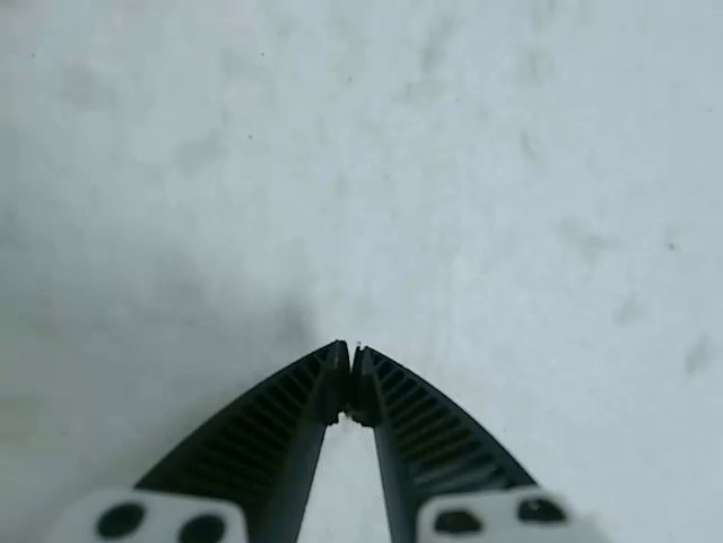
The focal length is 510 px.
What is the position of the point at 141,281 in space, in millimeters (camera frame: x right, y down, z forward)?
(-55, 4, 131)

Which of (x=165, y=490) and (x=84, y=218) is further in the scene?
(x=84, y=218)

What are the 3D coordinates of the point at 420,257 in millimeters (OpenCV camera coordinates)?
(20, -2, 155)

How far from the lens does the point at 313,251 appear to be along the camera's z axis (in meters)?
0.145

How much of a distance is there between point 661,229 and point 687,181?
2.3cm

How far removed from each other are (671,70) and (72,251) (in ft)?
0.690

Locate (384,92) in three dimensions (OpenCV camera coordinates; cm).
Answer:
(0.9, -5.1, 15.4)

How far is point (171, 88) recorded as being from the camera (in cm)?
13.5

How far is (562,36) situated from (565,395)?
0.398 ft

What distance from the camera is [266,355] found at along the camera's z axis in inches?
5.51

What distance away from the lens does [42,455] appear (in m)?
0.123

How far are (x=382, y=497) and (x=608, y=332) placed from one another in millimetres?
95

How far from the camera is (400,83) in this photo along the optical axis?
0.512 ft

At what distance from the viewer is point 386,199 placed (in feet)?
0.501

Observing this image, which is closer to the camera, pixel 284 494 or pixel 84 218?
pixel 284 494

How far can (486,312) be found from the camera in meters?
0.161

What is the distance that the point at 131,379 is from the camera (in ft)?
0.426

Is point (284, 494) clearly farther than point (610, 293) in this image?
No

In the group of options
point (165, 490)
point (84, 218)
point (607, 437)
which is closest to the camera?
point (165, 490)

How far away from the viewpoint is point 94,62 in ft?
0.427

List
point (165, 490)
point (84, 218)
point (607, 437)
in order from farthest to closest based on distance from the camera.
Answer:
1. point (607, 437)
2. point (84, 218)
3. point (165, 490)

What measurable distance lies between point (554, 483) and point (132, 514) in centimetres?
13.8

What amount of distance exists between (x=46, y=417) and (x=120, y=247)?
0.145 ft
